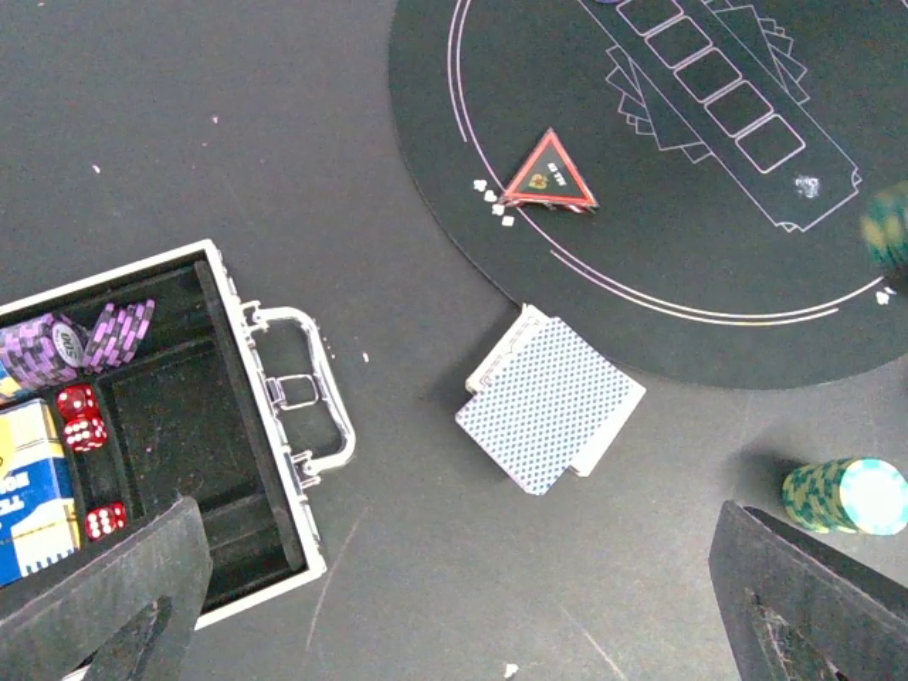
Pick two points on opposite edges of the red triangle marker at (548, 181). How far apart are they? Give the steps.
Physical span ≈ 5.6 cm
Edge pixels: (524, 165), (591, 211)
Span in the image = √((591 − 524)² + (211 − 165)²) = 81 px
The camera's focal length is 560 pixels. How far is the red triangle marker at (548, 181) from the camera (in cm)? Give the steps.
Distance = focal length × physical span ÷ span in the image = 560 × 5.6 ÷ 81 = 38.7 cm
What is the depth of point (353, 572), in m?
0.322
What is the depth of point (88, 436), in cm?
31.1
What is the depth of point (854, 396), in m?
0.367
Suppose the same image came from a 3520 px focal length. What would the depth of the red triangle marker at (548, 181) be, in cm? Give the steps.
Distance = focal length × physical span ÷ span in the image = 3520 × 5.6 ÷ 81 = 243.4 cm
